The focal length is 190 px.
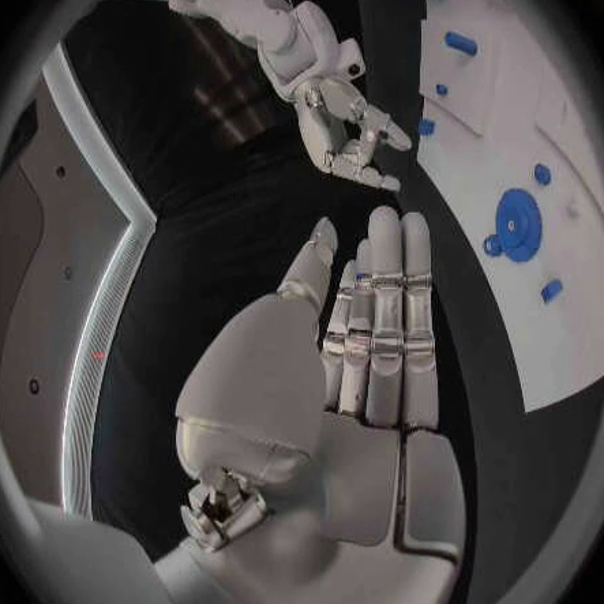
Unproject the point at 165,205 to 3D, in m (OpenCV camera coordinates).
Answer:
(-1.198, -0.685, 1.298)

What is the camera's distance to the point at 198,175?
3.989 feet

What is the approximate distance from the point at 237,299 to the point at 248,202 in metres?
0.57

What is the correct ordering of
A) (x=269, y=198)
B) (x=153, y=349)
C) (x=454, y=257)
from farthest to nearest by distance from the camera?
1. (x=269, y=198)
2. (x=153, y=349)
3. (x=454, y=257)

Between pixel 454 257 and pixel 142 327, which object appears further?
pixel 142 327

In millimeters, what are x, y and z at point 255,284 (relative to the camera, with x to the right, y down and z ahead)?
(-200, -62, 790)

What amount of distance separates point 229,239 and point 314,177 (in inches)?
22.18

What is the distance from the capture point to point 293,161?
114.8cm

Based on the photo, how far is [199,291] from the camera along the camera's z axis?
0.86 meters

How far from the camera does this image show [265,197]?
1044mm

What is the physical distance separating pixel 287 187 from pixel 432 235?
2.979 ft

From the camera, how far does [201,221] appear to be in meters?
1.13

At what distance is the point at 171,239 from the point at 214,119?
0.76 m

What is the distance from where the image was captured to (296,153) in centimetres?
116.8

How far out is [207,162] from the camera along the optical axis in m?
1.17

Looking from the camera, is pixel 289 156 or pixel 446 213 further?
pixel 289 156

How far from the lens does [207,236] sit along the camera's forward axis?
3.390 feet

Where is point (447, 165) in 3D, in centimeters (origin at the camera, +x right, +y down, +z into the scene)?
(22.5, -16.9, 20.6)

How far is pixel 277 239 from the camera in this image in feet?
2.85

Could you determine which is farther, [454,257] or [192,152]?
[192,152]

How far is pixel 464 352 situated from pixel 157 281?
1418 mm

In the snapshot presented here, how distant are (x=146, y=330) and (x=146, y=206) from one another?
0.88 m

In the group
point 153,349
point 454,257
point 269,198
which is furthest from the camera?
point 269,198
